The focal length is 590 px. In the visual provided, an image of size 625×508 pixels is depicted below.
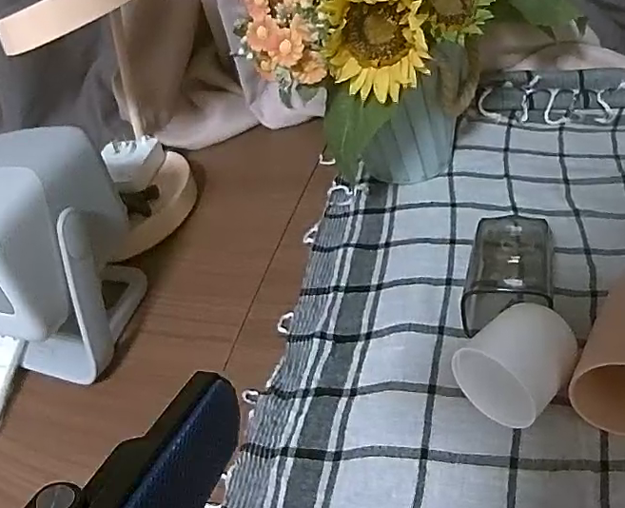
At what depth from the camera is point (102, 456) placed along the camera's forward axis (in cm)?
43.3

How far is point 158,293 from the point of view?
56.3cm

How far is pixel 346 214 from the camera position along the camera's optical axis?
576 mm

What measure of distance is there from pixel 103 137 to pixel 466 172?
515mm

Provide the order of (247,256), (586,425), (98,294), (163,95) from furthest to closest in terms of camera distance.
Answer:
(163,95) > (247,256) > (98,294) > (586,425)

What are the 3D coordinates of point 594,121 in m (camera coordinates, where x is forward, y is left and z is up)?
(0.593, -0.314, 0.151)

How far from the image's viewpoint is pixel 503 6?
502 millimetres

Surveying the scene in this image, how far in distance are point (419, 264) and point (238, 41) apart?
369 millimetres

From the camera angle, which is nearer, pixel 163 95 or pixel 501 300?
pixel 501 300

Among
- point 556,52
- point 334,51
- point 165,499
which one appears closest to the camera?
point 165,499

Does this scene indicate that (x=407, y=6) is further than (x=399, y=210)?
No

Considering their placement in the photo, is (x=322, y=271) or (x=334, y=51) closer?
(x=334, y=51)

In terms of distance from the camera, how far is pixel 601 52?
0.605m

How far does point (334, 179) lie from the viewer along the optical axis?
0.617 m

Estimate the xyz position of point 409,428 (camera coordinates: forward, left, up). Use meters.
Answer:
(0.382, -0.061, -0.119)

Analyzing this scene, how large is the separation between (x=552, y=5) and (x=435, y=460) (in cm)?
43.5

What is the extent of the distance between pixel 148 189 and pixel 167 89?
0.197m

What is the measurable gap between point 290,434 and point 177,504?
1.065ft

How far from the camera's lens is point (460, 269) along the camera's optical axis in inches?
18.92

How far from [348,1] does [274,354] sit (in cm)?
27.8

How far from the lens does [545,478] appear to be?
325 millimetres

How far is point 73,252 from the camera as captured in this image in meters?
0.441

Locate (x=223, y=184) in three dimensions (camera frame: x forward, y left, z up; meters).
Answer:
(0.684, 0.107, 0.080)
